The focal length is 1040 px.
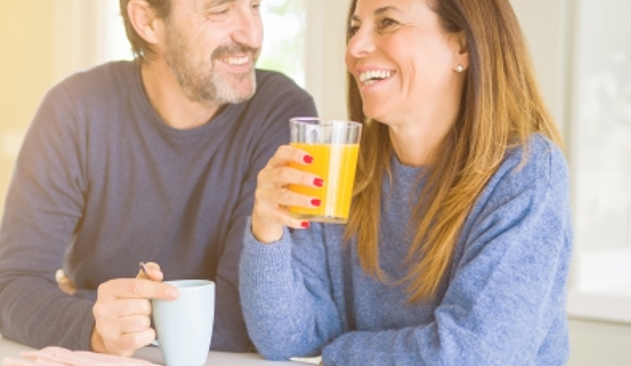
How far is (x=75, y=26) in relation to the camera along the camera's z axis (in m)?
4.85

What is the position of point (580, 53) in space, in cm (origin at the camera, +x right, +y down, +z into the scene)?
(72, -35, 288)

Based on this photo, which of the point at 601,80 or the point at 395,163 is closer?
the point at 395,163

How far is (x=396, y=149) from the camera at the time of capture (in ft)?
5.57

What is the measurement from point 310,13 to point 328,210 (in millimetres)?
2871

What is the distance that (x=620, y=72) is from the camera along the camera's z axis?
3023 millimetres

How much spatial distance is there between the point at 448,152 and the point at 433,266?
207 mm

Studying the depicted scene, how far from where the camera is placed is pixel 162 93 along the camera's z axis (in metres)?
1.99

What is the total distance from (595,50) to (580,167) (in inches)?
13.2

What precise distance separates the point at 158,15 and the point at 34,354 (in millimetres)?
940

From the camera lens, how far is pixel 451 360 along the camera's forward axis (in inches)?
52.8

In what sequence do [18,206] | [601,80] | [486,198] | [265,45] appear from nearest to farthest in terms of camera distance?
1. [486,198]
2. [18,206]
3. [601,80]
4. [265,45]

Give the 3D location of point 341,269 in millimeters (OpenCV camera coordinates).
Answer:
(40, 137, 1662)

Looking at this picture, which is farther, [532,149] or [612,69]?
[612,69]

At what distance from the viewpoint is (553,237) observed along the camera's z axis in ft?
4.83

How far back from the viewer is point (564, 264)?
1.55m

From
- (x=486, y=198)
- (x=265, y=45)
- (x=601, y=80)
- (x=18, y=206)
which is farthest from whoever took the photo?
(x=265, y=45)

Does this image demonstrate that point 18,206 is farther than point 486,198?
Yes

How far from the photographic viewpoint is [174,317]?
4.53 ft

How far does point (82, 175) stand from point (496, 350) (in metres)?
0.87

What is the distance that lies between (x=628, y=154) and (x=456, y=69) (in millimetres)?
1588

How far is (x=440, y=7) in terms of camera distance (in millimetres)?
1628

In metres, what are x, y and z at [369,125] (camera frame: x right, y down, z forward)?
(0.09, -0.10, 1.75)
